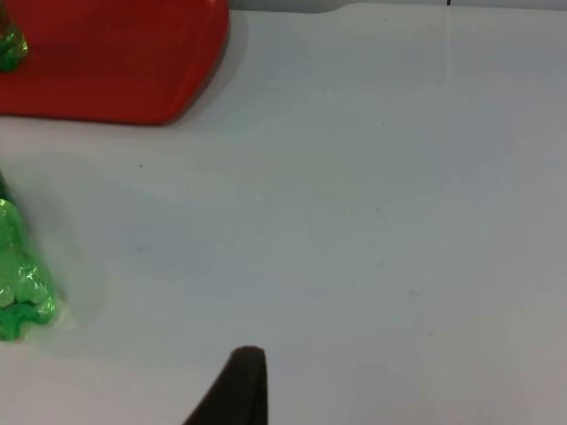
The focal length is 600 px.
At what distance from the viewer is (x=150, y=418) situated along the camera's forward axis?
403 mm

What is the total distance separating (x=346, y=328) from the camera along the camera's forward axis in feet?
1.452

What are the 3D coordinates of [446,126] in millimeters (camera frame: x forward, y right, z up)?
(587, 159, 85)

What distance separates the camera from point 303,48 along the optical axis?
682mm

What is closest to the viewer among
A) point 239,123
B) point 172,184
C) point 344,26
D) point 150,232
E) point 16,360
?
point 16,360

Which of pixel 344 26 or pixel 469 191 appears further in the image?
pixel 344 26

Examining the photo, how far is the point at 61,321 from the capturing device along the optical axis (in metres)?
0.457

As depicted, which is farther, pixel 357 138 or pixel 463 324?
pixel 357 138

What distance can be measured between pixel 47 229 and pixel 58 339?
0.112 m

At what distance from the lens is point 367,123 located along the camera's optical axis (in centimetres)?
59.4

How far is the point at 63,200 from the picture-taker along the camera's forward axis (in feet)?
1.769

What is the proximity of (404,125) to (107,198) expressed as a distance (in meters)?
0.290

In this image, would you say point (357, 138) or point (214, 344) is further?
point (357, 138)

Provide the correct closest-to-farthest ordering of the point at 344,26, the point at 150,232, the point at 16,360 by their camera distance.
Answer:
the point at 16,360 < the point at 150,232 < the point at 344,26

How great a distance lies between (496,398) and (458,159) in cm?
23.3

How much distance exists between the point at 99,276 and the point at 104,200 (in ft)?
0.273

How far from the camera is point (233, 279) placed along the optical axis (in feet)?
1.560

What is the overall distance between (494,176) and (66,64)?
18.26 inches

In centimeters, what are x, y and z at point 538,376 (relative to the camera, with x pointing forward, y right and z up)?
(41.2, 17.5, -11.3)

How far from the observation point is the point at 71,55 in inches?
26.67

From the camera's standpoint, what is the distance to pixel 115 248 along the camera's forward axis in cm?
50.1

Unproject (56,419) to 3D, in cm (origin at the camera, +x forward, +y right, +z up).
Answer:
(40.6, -15.2, -13.9)

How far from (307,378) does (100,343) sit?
6.06 inches
